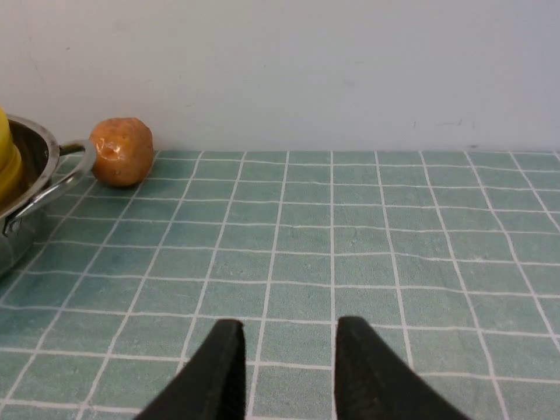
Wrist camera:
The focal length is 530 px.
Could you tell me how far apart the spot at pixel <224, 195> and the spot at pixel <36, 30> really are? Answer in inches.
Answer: 10.0 in
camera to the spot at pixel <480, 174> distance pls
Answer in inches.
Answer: 20.7 in
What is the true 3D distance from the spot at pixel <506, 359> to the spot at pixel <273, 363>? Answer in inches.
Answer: 5.6 in
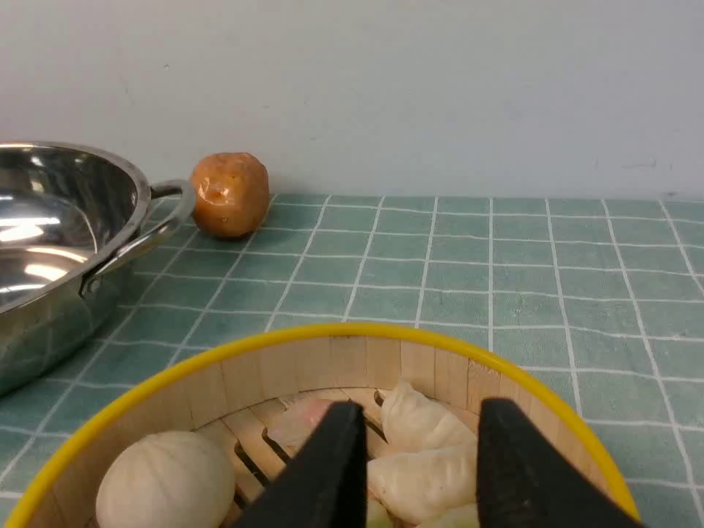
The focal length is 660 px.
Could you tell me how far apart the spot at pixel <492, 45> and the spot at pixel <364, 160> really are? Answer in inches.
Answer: 5.7 in
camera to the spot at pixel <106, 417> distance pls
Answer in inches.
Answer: 11.0 in
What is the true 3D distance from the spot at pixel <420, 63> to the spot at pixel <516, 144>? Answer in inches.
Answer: 4.1 in
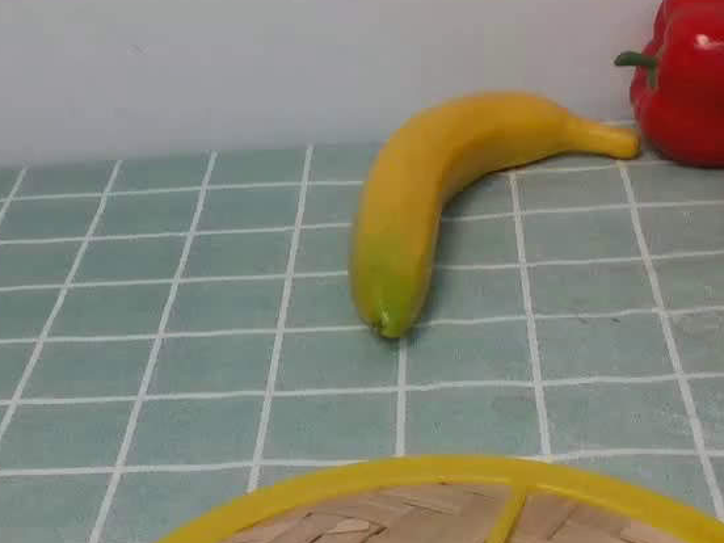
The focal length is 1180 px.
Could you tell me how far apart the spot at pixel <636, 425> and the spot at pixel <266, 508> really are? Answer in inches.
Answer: 5.1 in
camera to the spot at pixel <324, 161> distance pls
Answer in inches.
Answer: 23.3 in
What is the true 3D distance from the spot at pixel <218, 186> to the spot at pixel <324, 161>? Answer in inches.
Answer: 2.2 in
